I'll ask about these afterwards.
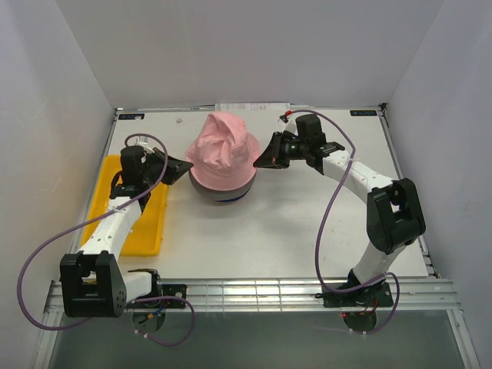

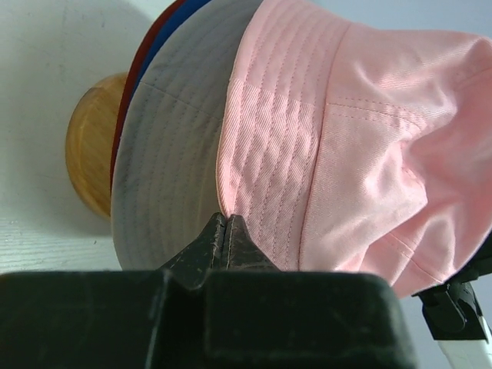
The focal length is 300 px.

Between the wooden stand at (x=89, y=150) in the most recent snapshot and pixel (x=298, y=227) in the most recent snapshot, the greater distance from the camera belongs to the wooden stand at (x=89, y=150) in the most recent snapshot.
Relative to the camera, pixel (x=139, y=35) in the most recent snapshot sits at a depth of 11.6in.
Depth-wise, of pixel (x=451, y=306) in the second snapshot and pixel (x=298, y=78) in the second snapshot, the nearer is pixel (x=298, y=78) in the second snapshot.
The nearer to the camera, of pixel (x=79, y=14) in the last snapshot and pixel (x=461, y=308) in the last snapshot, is pixel (x=79, y=14) in the last snapshot.
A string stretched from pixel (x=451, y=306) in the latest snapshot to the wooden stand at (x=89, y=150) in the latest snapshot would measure 17.1in.
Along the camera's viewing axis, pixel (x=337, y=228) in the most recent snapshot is 6.1in out.
